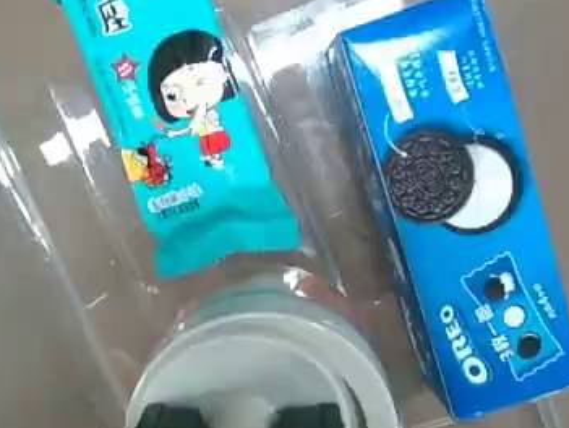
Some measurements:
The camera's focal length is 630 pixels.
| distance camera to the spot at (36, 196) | 337 millimetres. |
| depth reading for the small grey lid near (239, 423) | 152 millimetres. |
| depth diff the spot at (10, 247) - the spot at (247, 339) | 182 millimetres. |
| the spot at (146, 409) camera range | 149 millimetres. |
